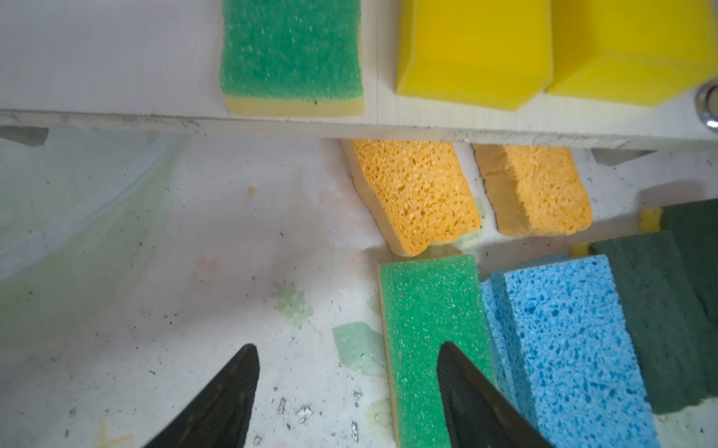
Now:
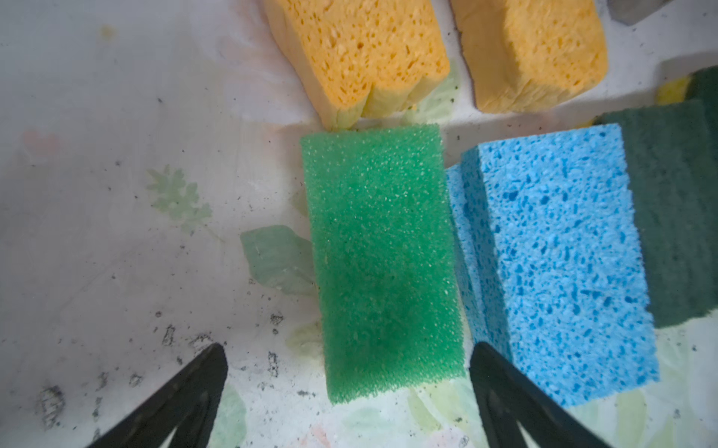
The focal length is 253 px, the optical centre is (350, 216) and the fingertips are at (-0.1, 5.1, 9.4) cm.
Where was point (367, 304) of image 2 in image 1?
[429, 389]
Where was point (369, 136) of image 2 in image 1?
[426, 264]
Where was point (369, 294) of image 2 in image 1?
[430, 381]
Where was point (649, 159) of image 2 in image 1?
[634, 276]
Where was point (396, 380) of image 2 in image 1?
out of view
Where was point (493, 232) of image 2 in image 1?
[519, 337]
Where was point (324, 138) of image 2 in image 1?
[396, 266]
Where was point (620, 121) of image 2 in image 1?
[607, 249]
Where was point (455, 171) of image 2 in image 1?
[487, 285]
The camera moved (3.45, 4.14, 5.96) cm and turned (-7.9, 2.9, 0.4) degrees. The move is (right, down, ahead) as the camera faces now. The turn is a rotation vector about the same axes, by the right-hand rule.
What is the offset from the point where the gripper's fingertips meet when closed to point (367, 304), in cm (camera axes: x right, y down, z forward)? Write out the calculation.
In image 1: (429, 389)
Lens distortion: small
With the camera's turn undone = (429, 389) rotated by (7.9, -2.9, -0.4) degrees = (411, 340)
Disparity in x = 411 - 367 = 44 px
Pixels from centre = 411 - 350 = 61 px
Depth = (focal length * move right - pixels from centre * move ahead) / disparity = (253 * 3.45 - 61 * 5.96) / 44 = (872.85 - 363.56) / 44 = 509.29 / 44 = 11.6 cm
Right of the camera: about 0.8 cm
Down from the camera: about 3.8 cm
Offset = (right, down, depth) - fingertips = (0.8, 3.8, 11.6) - (-0.1, 5.1, 9.4) = (0.9, -1.3, 2.2) cm
If I closed now, would that point be between the fingertips? no
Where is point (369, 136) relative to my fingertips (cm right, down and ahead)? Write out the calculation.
In image 1: (426, 264)
Lens distortion: small, but non-square pixels can throw off triangulation
Depth: about 11.7 cm
Right of the camera: about 0.9 cm
Down from the camera: about -3.4 cm
Offset = (right, down, depth) - fingertips = (0.9, -3.4, 11.7) - (-0.1, 5.1, 9.4) = (1.0, -8.5, 2.3) cm
If I closed now, would that point be between the fingertips? no
